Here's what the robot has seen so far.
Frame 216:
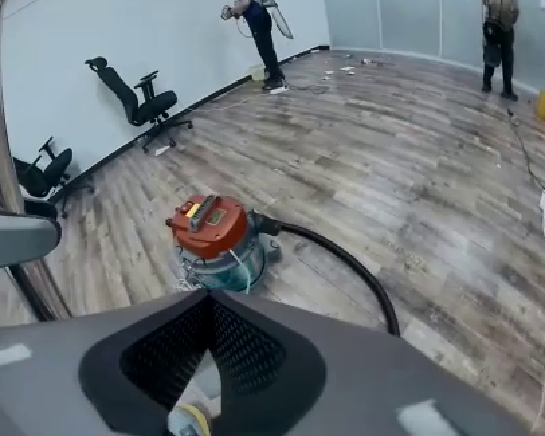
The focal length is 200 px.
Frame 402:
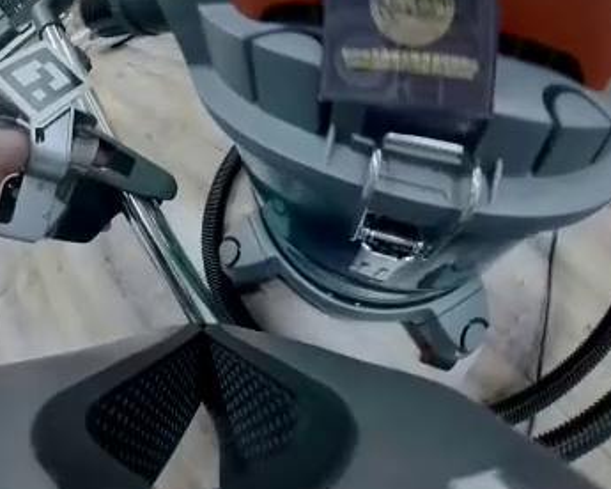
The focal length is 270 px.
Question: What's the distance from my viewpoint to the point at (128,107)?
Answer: ~0.61 m.

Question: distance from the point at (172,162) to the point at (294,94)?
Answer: ~0.53 m.

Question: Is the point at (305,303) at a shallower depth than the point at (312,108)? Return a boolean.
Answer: False

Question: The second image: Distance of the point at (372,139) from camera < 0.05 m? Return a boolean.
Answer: False

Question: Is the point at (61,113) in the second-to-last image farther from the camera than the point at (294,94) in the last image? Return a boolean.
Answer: True

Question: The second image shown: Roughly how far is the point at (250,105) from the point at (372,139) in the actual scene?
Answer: ~0.05 m.

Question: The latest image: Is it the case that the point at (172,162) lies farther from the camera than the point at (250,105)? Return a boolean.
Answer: True

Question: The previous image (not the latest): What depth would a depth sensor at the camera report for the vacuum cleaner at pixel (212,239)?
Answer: ~0.57 m.

